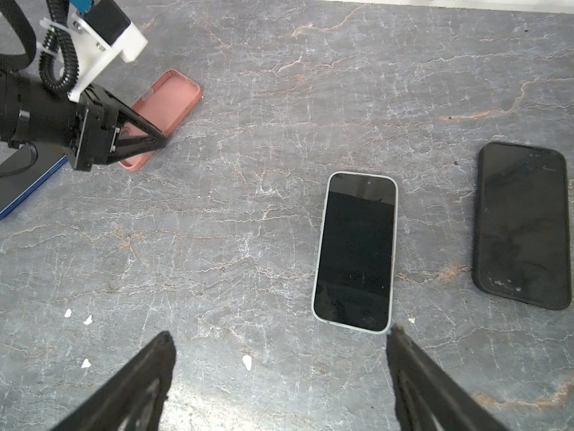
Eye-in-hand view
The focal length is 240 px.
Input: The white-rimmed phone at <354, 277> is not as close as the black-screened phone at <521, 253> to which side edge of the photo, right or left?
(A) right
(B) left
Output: A
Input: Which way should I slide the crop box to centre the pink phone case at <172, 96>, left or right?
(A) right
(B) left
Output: B
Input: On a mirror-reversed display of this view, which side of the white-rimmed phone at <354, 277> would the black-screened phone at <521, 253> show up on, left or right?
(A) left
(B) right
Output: A
